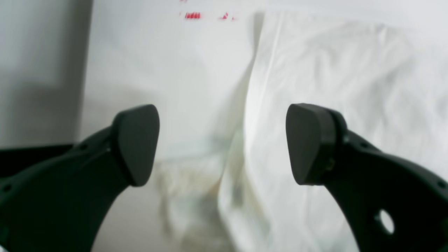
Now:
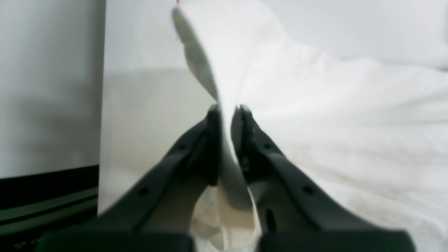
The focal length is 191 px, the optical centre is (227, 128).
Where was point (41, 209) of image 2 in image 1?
out of view
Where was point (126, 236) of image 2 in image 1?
on the gripper
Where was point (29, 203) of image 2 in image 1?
out of view
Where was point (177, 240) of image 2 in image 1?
on the gripper
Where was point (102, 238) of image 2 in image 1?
on the gripper
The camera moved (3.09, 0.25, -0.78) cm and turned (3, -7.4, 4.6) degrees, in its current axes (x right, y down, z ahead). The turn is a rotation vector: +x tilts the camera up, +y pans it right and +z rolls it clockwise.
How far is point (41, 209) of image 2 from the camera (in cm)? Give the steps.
Match in image 1: out of view, so can't triangulate
Depth ≈ 72.3 cm
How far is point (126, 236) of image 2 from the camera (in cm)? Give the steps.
Match in image 1: it moves with the camera, so can't triangulate
Depth ≈ 4.3 cm
